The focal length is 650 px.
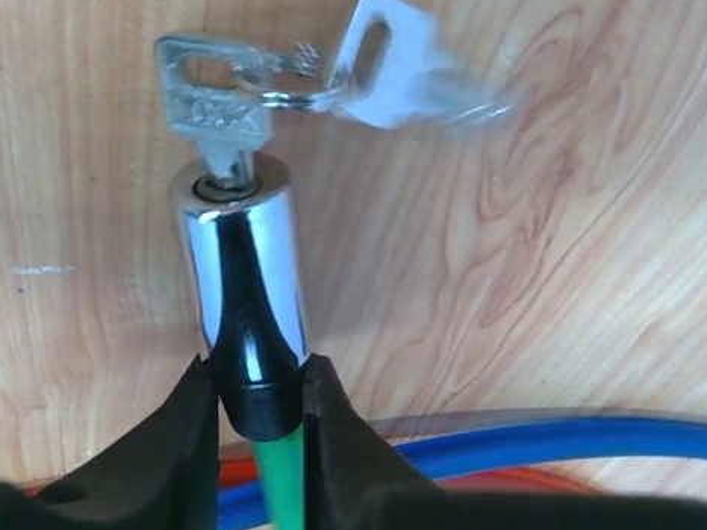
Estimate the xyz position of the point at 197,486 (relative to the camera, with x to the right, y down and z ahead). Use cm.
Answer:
(-1.9, 2.7, 7.7)

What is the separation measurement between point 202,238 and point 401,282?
0.06 m

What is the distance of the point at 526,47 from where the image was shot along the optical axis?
0.12 meters

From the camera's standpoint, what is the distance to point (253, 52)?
0.10 m

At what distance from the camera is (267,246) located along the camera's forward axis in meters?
0.11

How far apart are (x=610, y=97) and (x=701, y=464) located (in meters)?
0.20

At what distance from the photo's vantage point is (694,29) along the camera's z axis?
0.12m

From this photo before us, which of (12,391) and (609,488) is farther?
(609,488)

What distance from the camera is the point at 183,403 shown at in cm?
10.6

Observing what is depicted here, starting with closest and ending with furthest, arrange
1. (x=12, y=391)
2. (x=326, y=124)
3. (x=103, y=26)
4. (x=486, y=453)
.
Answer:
(x=103, y=26) < (x=326, y=124) < (x=12, y=391) < (x=486, y=453)

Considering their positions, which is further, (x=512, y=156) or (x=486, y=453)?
(x=486, y=453)

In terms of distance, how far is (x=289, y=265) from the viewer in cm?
11.8

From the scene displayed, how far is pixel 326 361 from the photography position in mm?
134

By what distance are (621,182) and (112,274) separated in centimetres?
11.0

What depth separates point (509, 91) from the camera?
0.12m

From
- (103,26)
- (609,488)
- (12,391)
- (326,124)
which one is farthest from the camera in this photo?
(609,488)

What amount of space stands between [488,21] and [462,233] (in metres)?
0.05

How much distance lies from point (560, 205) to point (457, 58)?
4.7cm

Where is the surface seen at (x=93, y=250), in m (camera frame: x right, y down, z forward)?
(-0.051, -0.003, 0.124)

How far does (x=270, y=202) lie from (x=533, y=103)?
5.5 centimetres

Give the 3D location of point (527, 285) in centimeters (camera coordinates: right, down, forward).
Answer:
(4.2, 0.5, 16.5)

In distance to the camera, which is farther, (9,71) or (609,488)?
(609,488)

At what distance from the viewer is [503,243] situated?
0.497ft
